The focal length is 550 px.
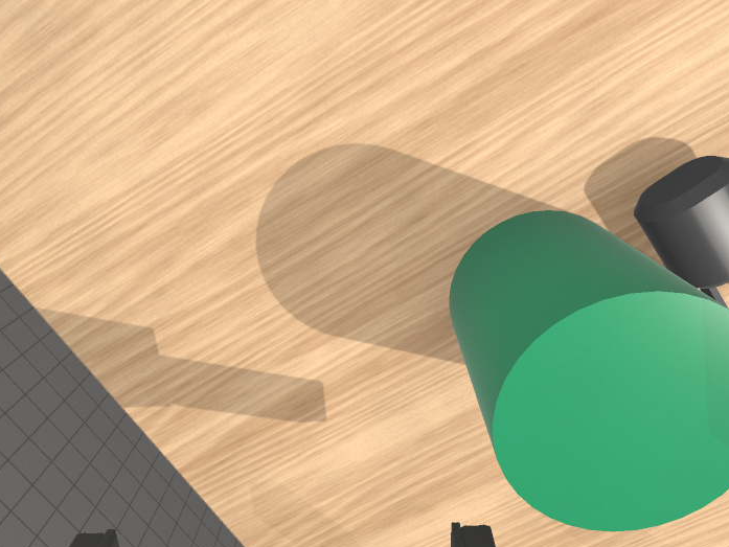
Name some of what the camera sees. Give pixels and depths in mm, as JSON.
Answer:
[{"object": "cylinder", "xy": [598, 373], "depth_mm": 89}, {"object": "plug", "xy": [697, 222], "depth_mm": 118}]

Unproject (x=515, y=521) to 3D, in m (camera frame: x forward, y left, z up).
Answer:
(0.169, -0.046, -0.076)

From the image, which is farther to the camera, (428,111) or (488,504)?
(488,504)

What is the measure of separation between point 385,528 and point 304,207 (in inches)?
4.09

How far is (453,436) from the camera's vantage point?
0.521 feet

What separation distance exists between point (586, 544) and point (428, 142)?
134 mm

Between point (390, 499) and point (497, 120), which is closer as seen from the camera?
point (497, 120)

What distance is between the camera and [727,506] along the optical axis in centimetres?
16.6

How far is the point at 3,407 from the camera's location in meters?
0.53

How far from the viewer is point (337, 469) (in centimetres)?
16.3

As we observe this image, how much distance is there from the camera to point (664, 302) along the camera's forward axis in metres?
0.09

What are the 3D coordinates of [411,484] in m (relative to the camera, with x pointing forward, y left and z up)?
(0.165, -0.014, -0.064)

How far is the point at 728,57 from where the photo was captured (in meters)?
0.12

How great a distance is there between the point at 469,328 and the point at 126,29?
0.10 meters

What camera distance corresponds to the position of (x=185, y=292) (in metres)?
0.14

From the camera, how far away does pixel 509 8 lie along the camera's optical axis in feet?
0.40

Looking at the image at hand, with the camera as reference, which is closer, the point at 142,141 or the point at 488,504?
the point at 142,141

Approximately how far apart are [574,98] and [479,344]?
2.51 inches
